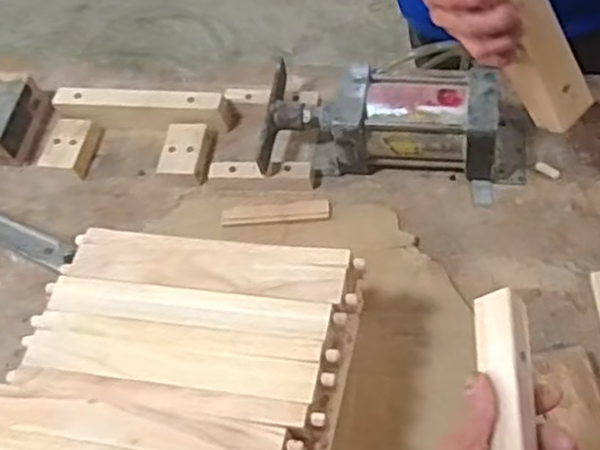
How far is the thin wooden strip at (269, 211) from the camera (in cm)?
82.9
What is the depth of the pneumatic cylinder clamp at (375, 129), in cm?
83.2
